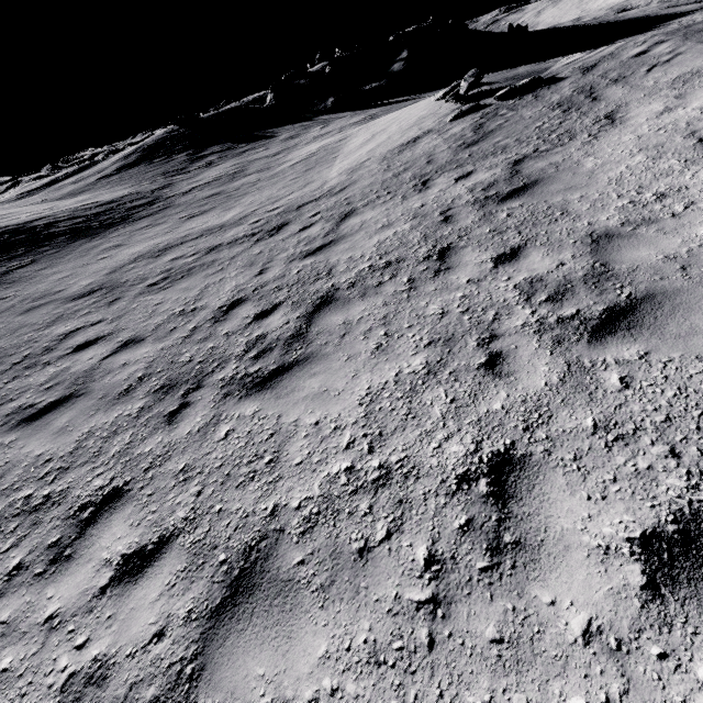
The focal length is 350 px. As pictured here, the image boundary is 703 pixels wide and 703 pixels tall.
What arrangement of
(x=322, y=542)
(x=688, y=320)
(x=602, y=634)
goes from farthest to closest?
(x=688, y=320)
(x=322, y=542)
(x=602, y=634)

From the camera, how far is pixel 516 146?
28.6 feet

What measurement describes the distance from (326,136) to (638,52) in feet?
51.3

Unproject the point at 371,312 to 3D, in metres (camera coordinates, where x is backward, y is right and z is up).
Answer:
(-5.30, 0.31, 0.59)

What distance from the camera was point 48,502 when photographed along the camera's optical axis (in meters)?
4.13

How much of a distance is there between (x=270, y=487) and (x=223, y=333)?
3573mm

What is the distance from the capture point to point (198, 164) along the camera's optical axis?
79.7ft

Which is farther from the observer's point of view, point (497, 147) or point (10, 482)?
point (497, 147)

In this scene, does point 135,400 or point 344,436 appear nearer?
point 344,436

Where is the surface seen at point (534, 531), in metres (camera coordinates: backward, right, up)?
(-2.46, 1.28, -1.26)

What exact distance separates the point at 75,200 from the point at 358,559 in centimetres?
2827

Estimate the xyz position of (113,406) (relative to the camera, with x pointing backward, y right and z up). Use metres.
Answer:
(-5.33, -3.61, -0.84)

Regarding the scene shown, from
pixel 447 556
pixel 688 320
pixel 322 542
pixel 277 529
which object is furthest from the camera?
pixel 688 320

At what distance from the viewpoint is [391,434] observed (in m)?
3.46

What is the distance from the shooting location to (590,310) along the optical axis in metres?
3.97

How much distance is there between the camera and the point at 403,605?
2348 mm

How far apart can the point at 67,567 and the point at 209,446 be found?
1.61 m

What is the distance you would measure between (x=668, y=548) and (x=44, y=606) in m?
4.88

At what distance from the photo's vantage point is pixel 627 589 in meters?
2.08

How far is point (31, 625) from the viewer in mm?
3012

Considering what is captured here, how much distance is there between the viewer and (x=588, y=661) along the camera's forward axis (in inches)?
75.0

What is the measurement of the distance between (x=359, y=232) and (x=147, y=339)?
492cm
